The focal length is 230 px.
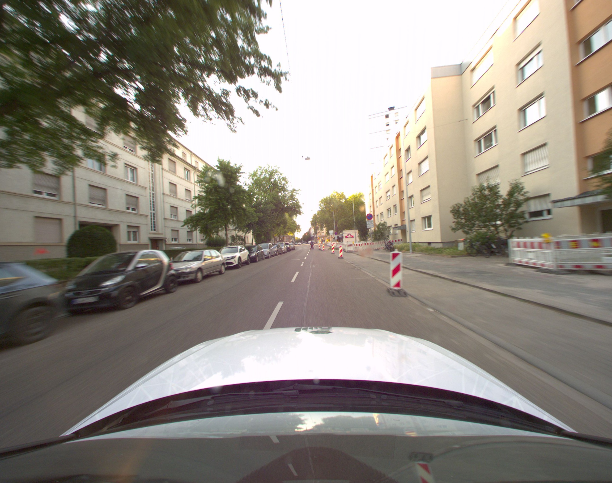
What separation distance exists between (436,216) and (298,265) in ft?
44.9

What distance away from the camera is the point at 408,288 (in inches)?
274

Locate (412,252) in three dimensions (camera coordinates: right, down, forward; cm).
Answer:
(875, 102, 1960)

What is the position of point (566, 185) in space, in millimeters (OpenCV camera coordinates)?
(12958, -2704, 11570)

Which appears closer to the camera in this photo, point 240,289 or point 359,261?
point 240,289

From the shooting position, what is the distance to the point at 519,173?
14.4m

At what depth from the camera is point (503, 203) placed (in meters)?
15.7

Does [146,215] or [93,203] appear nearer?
[93,203]

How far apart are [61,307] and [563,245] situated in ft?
42.8

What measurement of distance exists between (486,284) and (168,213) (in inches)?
1258

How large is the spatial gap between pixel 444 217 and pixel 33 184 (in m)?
29.8

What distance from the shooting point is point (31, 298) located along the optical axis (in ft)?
12.7

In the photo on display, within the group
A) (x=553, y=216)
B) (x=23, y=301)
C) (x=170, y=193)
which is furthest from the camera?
(x=170, y=193)

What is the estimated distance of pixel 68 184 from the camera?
16.9 meters

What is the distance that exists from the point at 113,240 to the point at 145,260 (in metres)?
8.82

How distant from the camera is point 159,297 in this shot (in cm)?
722

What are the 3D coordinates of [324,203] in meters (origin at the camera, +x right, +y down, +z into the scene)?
(4.59, -11.44, 72.98)

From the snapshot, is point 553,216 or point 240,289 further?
point 553,216

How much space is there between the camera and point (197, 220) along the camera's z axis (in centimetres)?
2410

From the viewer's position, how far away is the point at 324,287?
7452mm

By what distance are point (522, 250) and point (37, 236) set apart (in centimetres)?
2659

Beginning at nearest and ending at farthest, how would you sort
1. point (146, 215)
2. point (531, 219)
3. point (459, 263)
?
point (459, 263) → point (531, 219) → point (146, 215)

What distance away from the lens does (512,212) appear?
12647 mm
